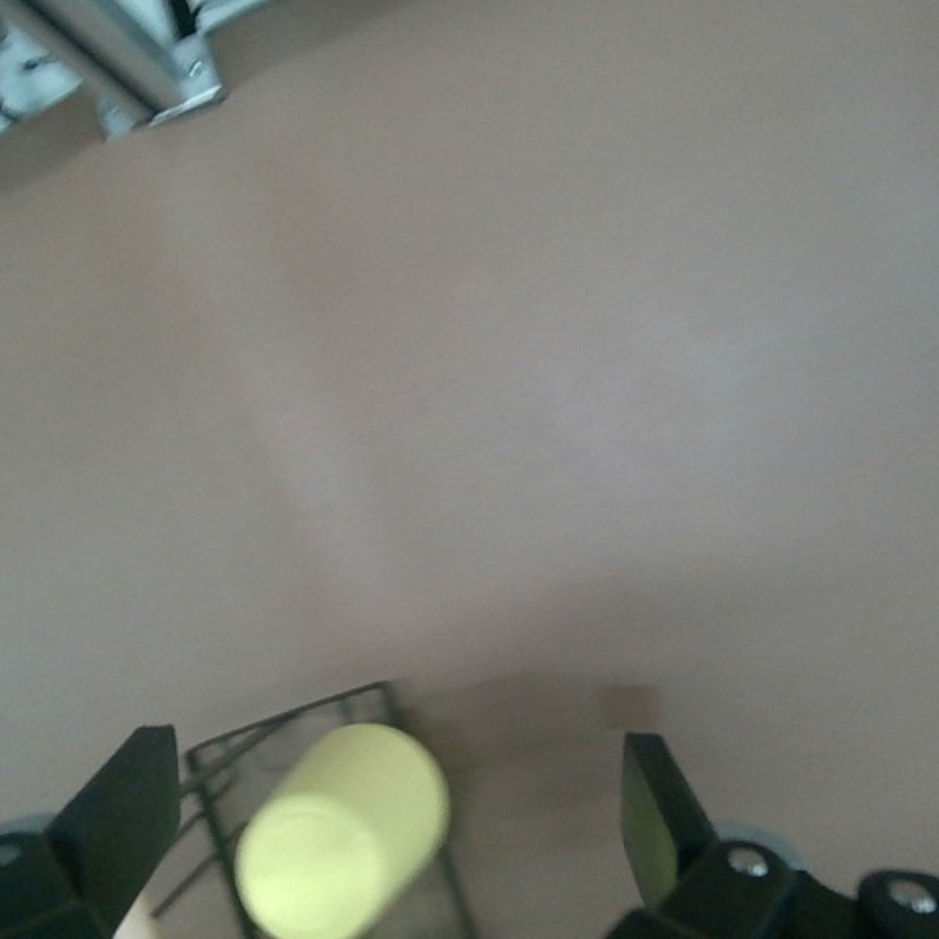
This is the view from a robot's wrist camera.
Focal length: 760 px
Input: What horizontal-and-vertical displacement aligns the gripper with the yellow cup at pixel column 345, row 832?
a: left 3.0 cm, up 8.8 cm
b: right 3.0 cm, up 8.8 cm
c: left 3.0 cm, down 8.8 cm
d: right 3.0 cm, down 8.8 cm
Output: c
Input: How far is the yellow cup at pixel column 345, row 832 beyond where the jaws currently end, along the gripper axis?
a: 10.8 cm
b: 20.4 cm
Output: a
